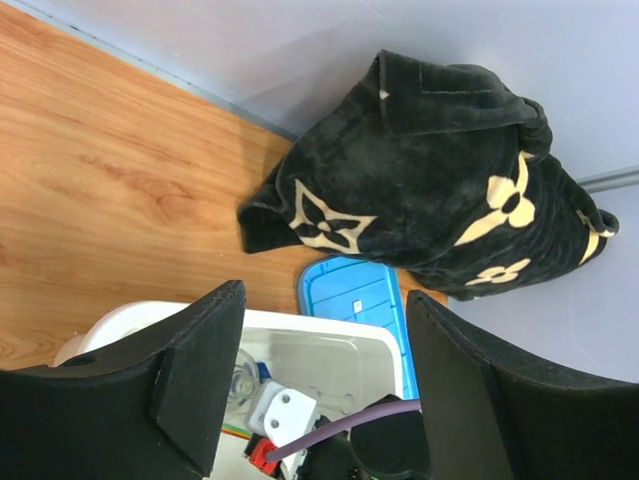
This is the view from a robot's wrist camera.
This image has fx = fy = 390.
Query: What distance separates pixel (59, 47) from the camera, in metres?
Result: ~0.402 meters.
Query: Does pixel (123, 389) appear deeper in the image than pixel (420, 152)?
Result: Nope.
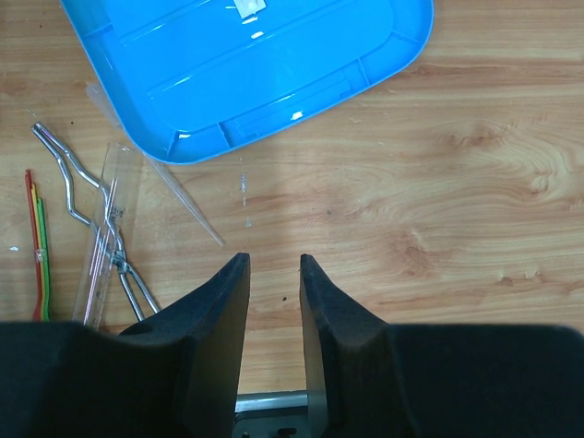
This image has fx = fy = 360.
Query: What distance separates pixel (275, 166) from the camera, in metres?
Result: ~0.282 meters.
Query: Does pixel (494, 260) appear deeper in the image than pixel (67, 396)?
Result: Yep.
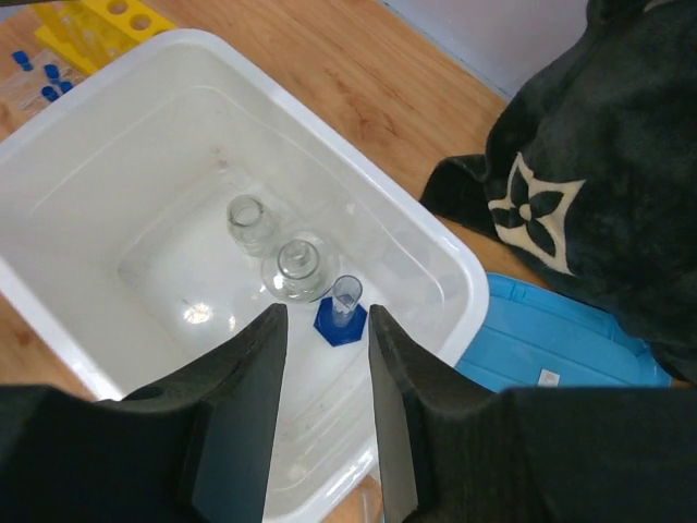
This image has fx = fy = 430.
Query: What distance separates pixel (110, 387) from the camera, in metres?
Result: ~0.253 meters.
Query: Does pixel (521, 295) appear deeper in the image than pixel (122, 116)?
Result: Yep.
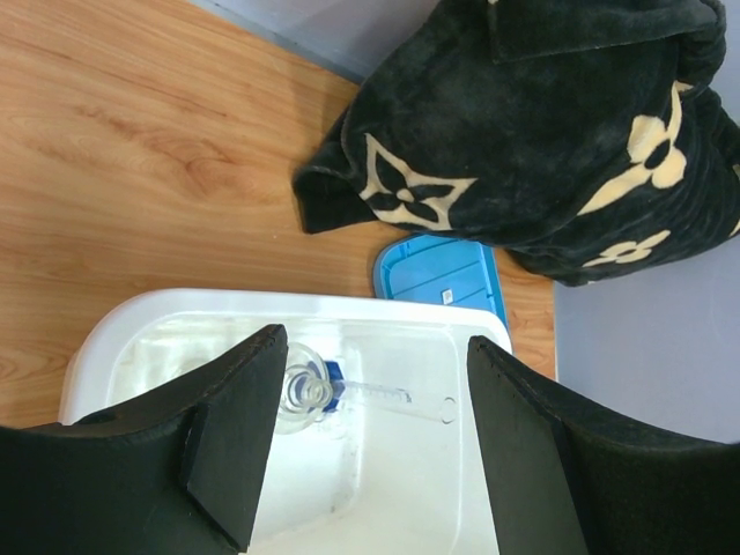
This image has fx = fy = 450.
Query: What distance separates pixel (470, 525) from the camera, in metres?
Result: ~0.398 meters.
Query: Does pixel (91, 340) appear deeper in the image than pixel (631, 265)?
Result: Nope.
